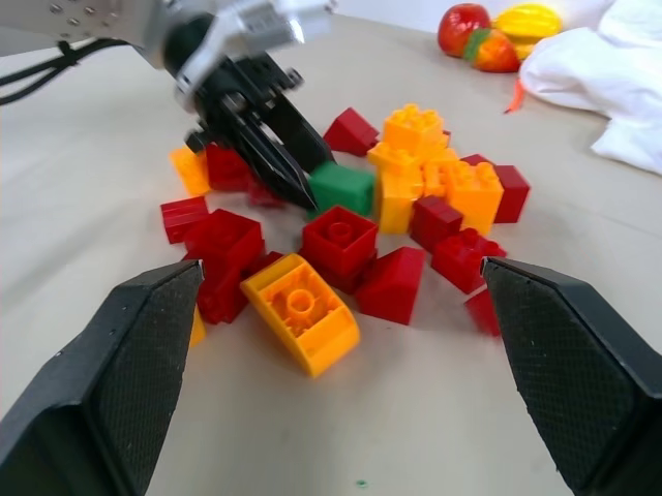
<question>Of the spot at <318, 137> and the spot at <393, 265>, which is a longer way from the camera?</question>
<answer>The spot at <318, 137></answer>
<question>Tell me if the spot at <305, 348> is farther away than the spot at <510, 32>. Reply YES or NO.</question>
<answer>NO</answer>
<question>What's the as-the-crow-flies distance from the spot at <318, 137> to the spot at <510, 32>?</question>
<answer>44.7 centimeters</answer>
